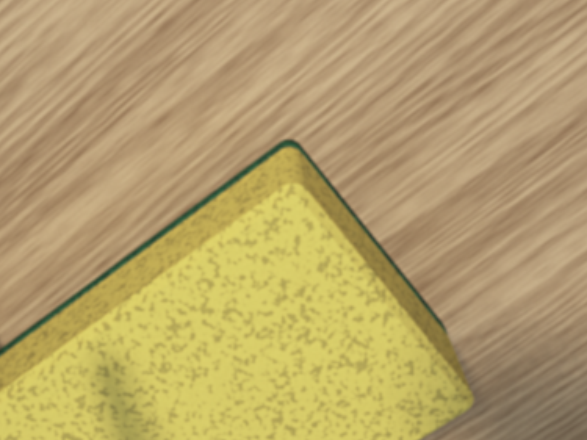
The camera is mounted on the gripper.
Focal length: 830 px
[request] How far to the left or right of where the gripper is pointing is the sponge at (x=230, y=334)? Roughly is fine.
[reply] left 10 mm
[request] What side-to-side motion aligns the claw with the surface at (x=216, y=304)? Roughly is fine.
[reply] left 13 mm
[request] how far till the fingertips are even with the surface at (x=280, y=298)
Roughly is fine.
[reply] ~46 mm
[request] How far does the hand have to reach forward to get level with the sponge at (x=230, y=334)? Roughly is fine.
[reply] ~43 mm
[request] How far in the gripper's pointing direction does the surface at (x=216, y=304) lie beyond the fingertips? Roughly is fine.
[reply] ~46 mm
